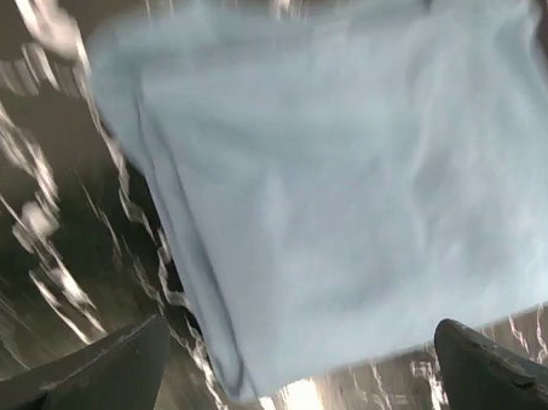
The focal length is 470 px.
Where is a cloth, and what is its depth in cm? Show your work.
Position in the image: (359, 167)
Edge pixels: (302, 14), (409, 348)
Span in the image = √((409 − 302)² + (348 − 14)²) = 351 px
Actual span ≈ 21.8 cm
Distance = focal length × actual span ÷ span in the image = 470 × 21.8 ÷ 351 = 29.2 cm
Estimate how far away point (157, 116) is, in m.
0.241
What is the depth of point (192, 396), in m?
0.282
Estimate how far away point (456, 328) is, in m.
0.135
